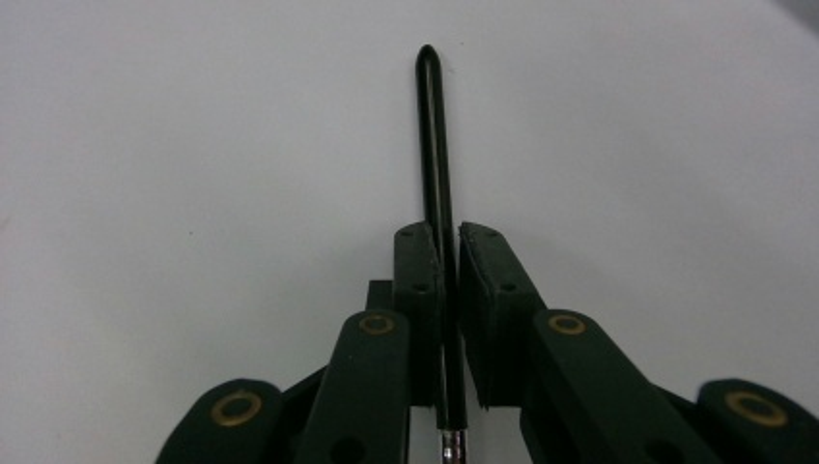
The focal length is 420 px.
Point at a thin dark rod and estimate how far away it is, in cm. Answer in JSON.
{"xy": [451, 406], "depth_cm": 9.1}
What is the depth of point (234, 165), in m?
0.12
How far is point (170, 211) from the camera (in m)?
0.12
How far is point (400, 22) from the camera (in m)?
0.13
